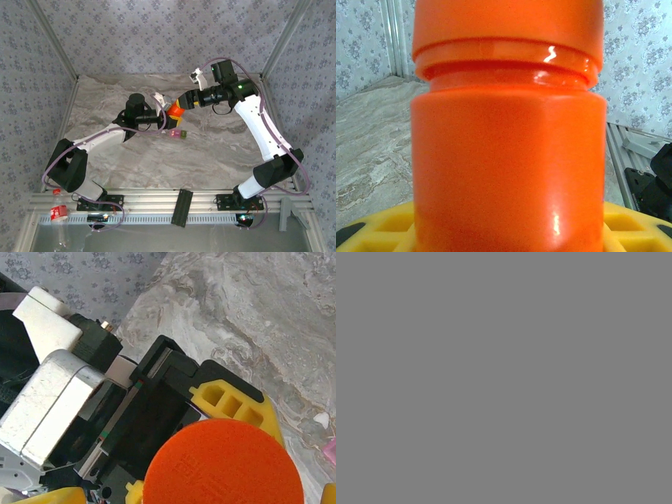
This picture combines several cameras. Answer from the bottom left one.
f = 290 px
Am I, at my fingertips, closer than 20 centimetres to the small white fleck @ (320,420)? No
